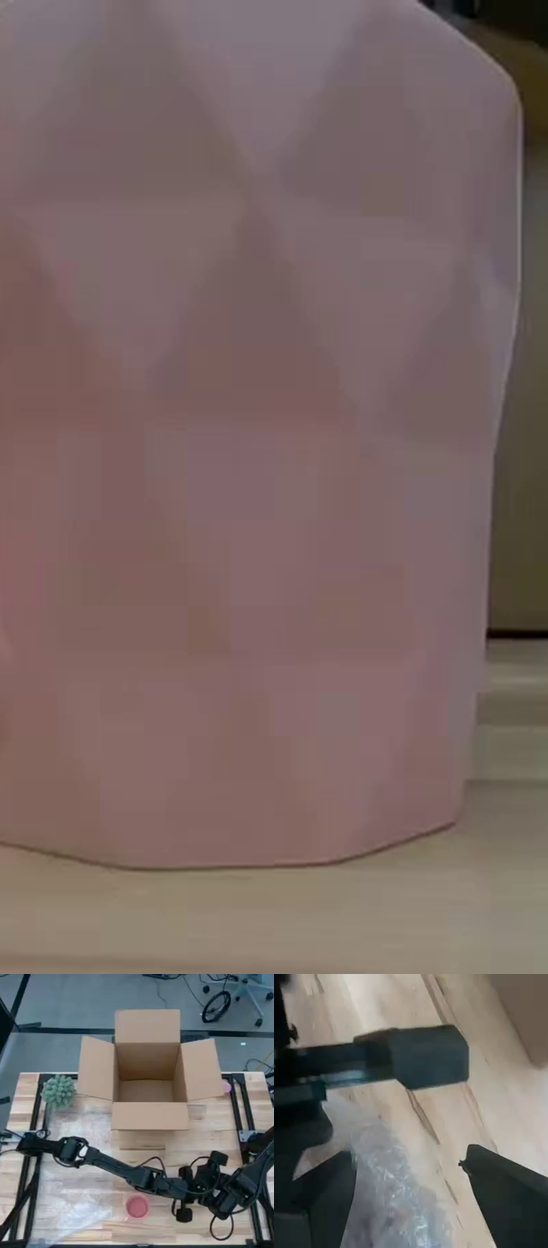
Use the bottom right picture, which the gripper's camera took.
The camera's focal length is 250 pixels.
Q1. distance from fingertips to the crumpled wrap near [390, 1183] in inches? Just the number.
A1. 5.1

